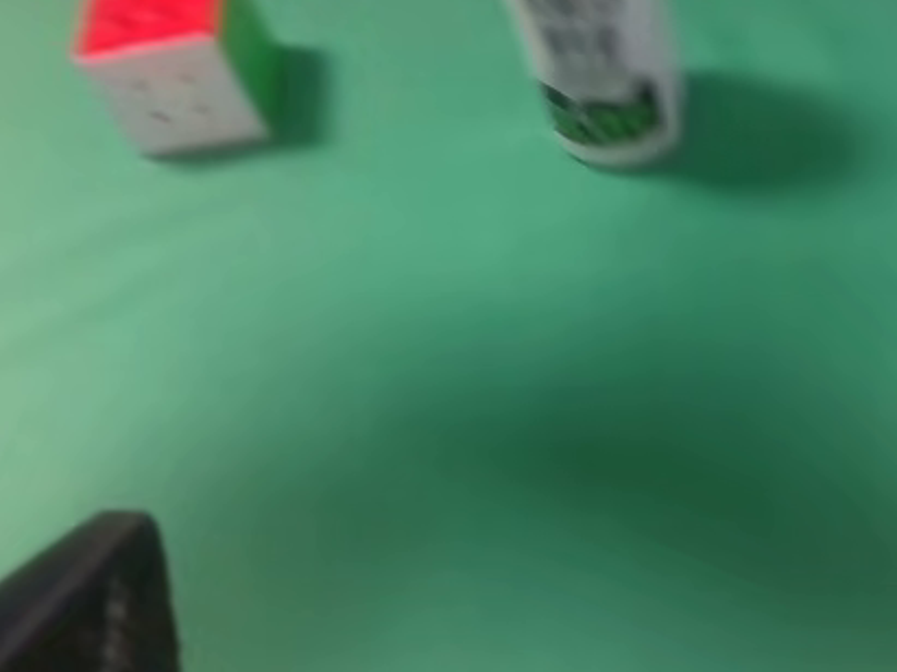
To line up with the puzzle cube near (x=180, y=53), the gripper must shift left.
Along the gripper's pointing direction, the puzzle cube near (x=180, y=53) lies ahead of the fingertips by 15.2 in.
